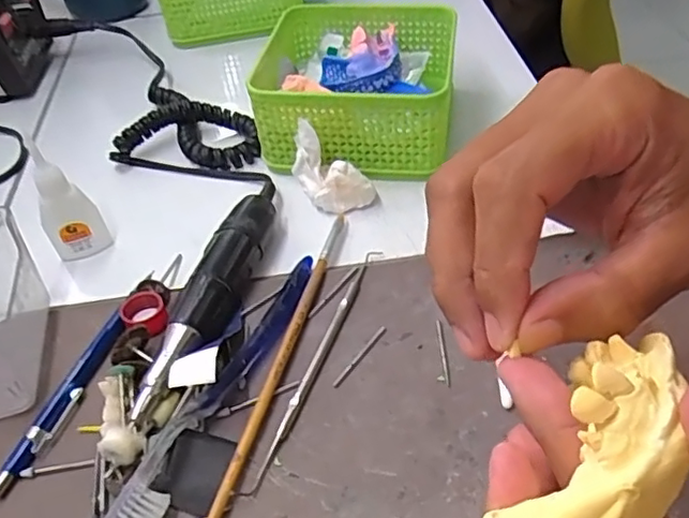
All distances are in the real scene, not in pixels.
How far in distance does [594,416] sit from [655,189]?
0.077 meters

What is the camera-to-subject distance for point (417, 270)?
0.363 meters

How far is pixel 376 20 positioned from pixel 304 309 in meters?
0.259

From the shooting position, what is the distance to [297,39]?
0.496 meters

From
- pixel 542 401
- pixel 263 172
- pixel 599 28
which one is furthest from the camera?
pixel 599 28

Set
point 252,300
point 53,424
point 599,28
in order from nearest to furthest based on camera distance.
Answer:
1. point 53,424
2. point 252,300
3. point 599,28

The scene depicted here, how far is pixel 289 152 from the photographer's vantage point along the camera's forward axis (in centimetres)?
42.8

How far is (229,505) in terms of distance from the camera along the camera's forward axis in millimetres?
268

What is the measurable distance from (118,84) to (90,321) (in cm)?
33.4

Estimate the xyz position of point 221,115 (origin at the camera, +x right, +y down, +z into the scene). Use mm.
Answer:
(-91, -106, 478)

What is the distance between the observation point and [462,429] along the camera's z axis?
28.6 cm

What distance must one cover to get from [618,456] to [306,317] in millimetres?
222

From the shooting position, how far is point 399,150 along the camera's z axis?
412mm

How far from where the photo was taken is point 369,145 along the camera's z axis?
41.3 centimetres

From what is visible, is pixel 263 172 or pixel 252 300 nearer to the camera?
pixel 252 300

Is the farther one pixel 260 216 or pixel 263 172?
pixel 263 172

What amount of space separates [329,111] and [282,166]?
0.058 m

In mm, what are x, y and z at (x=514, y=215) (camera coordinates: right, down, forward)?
(44, -11, 158)

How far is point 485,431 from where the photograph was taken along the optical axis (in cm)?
28.4

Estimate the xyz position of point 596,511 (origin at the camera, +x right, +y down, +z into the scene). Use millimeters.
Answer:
(51, 51, 123)

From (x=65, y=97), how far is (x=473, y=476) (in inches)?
19.86

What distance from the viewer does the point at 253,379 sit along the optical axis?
1.031ft
